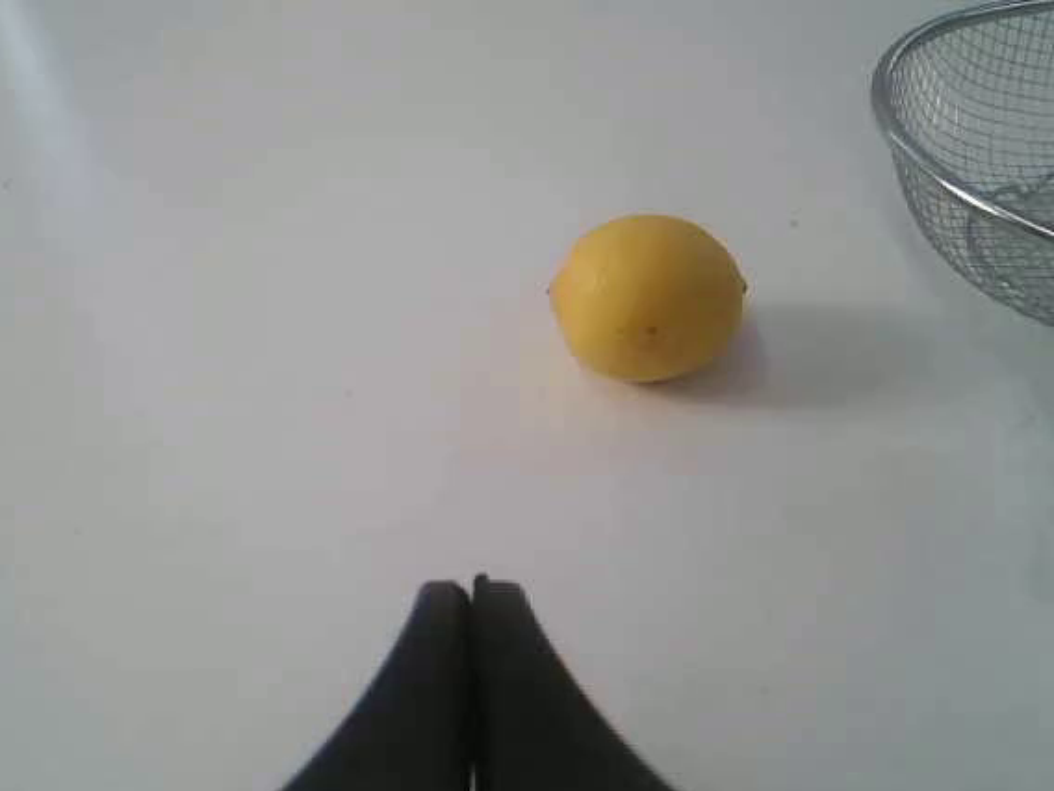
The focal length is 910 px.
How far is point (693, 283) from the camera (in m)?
0.283
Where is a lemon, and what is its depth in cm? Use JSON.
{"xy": [646, 296], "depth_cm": 28.1}
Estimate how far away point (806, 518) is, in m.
0.275
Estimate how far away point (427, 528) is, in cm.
27.8
